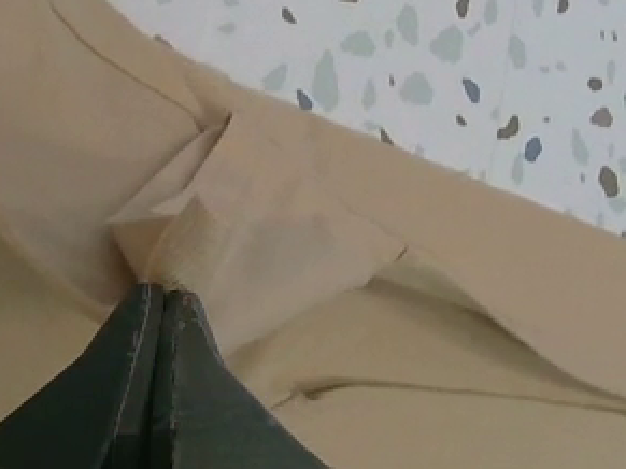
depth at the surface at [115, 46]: 27.0 cm.
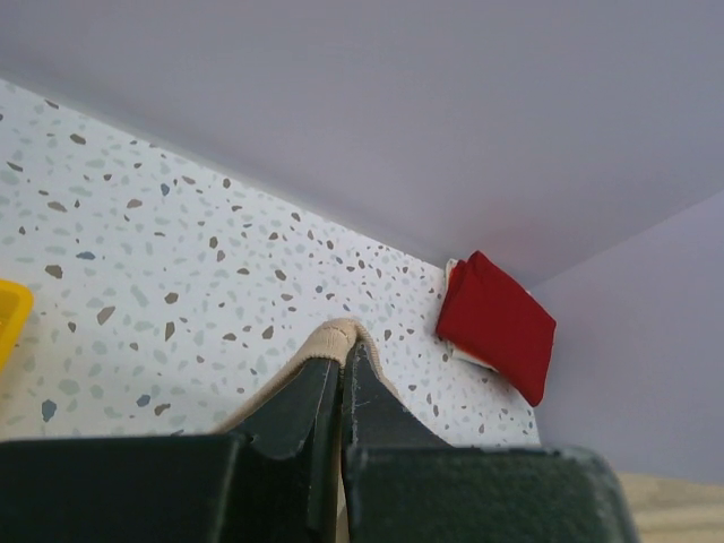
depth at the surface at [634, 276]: 91.1 cm.
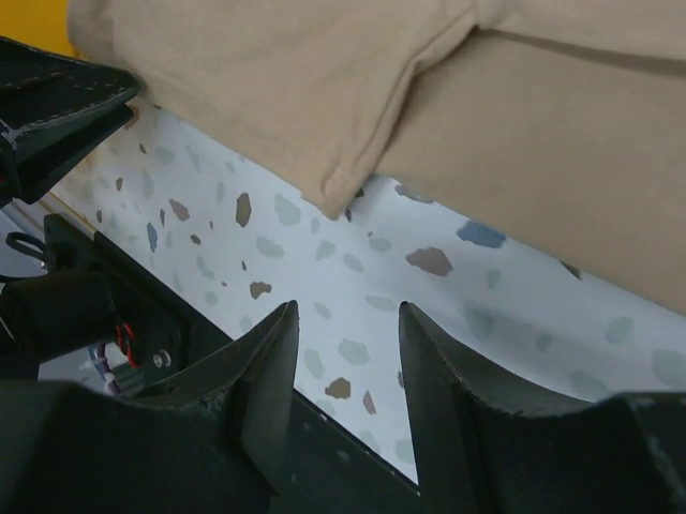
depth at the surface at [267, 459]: 9.9 cm.
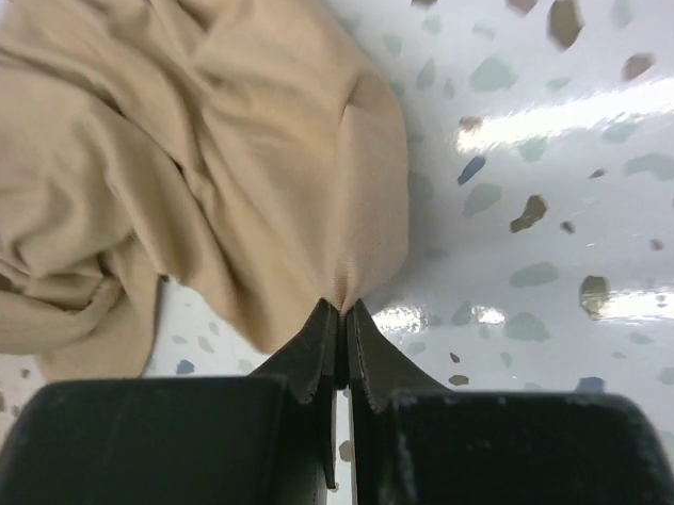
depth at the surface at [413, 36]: 19.9 cm.
